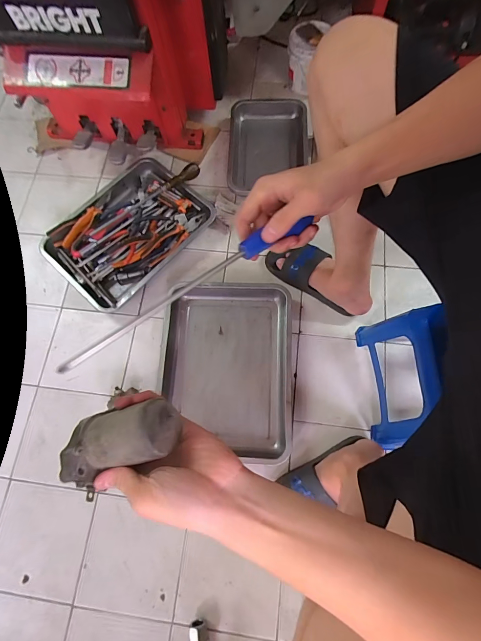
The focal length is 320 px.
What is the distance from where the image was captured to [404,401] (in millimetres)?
719

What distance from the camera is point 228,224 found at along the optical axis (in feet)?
2.735

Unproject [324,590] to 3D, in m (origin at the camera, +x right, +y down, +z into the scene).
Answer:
(0.060, 0.192, 0.227)

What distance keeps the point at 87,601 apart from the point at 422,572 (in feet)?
2.305

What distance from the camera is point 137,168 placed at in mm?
867

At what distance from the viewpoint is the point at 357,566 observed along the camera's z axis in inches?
9.04

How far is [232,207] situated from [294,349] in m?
0.400

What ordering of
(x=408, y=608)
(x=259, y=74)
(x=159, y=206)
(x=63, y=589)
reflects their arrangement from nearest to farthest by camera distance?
1. (x=408, y=608)
2. (x=63, y=589)
3. (x=159, y=206)
4. (x=259, y=74)

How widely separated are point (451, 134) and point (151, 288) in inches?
25.31

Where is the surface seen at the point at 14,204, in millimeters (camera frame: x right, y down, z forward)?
(-623, -319, 880)

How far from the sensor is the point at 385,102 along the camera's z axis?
0.406m

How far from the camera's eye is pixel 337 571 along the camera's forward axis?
228 millimetres

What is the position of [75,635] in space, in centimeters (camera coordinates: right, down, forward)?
(-31.7, 60.6, 61.4)

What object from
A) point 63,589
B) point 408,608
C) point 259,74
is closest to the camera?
point 408,608

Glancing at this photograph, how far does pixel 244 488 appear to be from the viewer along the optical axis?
10.20 inches

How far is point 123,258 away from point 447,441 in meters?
0.748

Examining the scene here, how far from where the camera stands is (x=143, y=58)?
67.0 centimetres

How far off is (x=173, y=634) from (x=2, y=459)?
502mm

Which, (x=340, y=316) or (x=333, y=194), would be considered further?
(x=340, y=316)

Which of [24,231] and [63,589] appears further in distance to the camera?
[24,231]

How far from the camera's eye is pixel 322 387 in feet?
2.406

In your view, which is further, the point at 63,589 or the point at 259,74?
the point at 259,74

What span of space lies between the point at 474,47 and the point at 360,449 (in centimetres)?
106.4
